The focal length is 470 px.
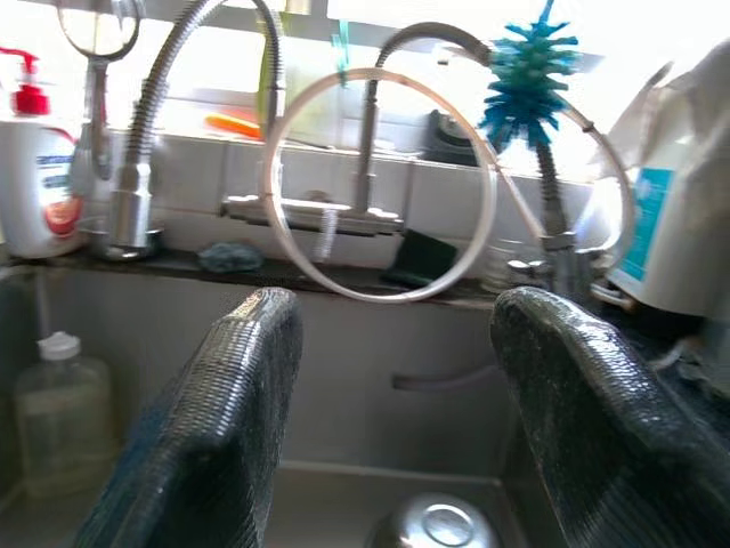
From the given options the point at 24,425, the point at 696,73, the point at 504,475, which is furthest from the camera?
the point at 504,475

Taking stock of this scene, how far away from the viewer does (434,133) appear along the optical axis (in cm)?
53.3

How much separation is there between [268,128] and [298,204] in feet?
0.262

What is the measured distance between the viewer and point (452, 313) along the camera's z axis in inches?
19.00

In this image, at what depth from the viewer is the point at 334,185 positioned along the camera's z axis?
495 mm

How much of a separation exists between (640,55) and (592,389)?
1.779ft

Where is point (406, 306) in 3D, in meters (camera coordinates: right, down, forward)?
(0.039, 0.036, 0.477)

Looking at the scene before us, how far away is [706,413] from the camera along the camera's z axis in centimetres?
30.0

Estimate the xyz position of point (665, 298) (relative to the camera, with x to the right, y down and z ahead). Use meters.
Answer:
(0.261, 0.023, 0.396)

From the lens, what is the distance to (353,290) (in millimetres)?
464

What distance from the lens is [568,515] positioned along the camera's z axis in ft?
0.231

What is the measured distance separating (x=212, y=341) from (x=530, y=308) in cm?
5.8

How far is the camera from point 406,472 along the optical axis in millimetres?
529

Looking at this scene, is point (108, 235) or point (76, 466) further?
point (76, 466)

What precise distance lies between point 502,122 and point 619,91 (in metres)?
0.262

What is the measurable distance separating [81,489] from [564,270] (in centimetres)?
50.7

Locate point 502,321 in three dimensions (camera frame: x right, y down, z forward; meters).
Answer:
(0.029, 0.011, 0.099)

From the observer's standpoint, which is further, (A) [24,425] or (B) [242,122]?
(B) [242,122]

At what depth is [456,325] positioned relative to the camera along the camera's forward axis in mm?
485

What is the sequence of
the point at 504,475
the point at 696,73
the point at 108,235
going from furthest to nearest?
1. the point at 504,475
2. the point at 696,73
3. the point at 108,235

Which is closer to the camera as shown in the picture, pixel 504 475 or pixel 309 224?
pixel 309 224

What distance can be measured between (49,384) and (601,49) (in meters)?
0.653

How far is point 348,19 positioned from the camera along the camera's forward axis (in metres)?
0.474
